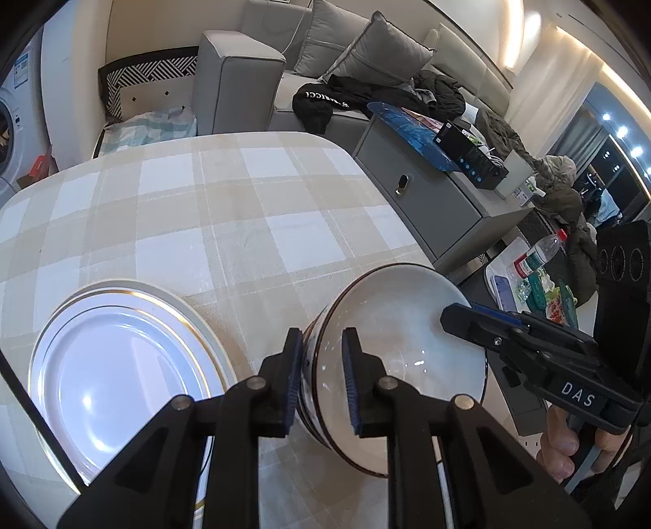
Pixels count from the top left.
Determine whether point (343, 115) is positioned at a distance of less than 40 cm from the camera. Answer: No.
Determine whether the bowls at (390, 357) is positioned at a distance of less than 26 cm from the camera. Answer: Yes.
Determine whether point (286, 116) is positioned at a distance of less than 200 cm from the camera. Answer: Yes.
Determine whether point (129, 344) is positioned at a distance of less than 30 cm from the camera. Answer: Yes.
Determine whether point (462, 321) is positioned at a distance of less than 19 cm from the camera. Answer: Yes.
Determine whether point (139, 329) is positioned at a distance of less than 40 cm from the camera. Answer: Yes.
